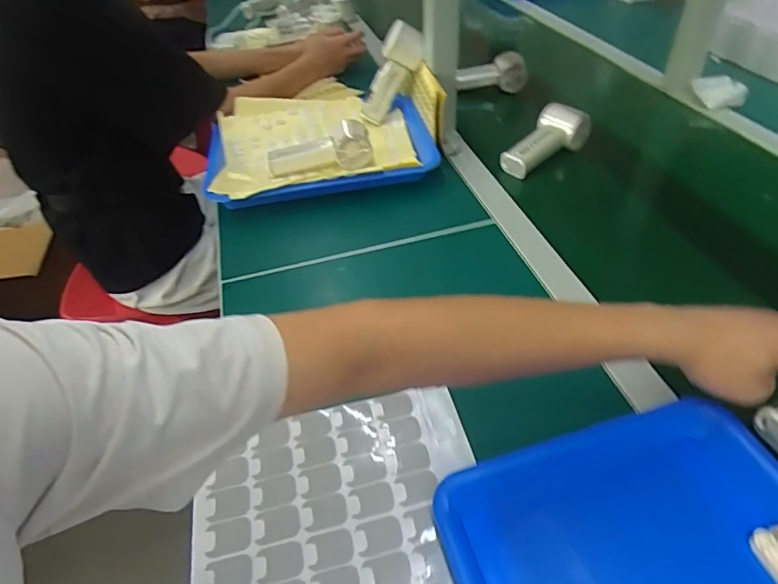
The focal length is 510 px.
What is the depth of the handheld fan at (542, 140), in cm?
76.2
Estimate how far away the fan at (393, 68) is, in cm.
83.5
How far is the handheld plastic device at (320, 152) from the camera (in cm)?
75.9
